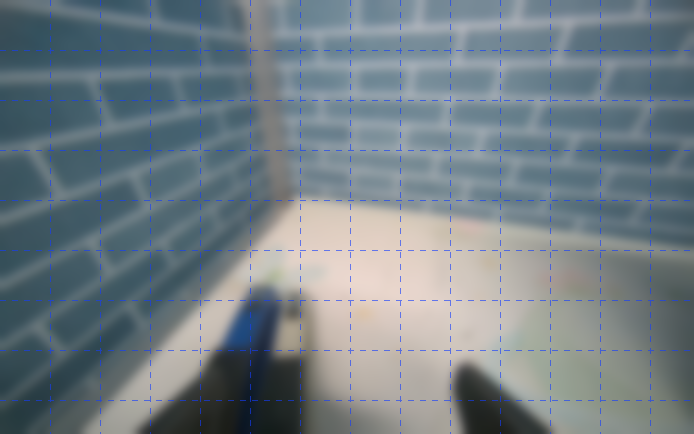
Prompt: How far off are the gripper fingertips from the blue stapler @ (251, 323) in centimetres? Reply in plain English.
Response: Roughly 14.1 centimetres.

